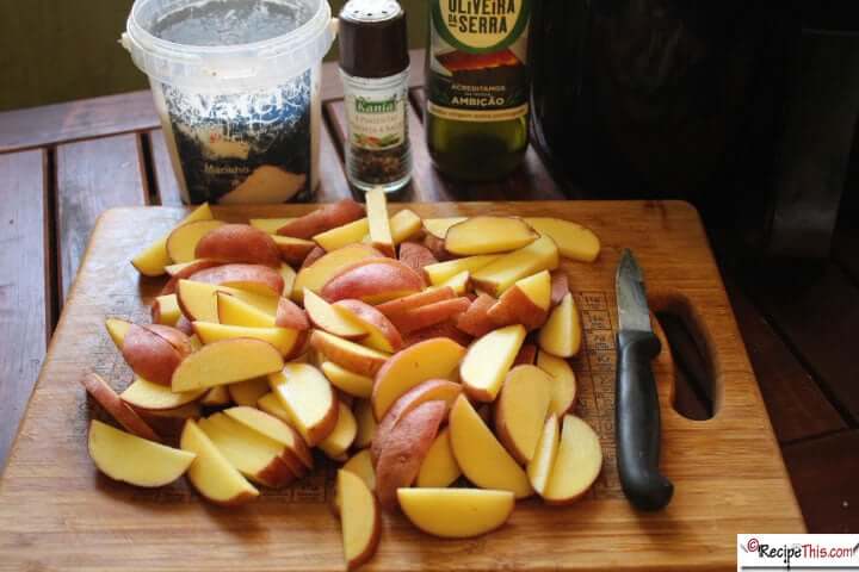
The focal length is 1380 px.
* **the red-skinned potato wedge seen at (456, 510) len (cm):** 6.3
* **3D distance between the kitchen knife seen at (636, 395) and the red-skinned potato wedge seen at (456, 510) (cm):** 13.1
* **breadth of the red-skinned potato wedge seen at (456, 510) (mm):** 28
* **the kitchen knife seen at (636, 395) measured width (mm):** 24
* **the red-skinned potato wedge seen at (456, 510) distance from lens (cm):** 77.6
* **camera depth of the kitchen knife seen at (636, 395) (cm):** 81.9
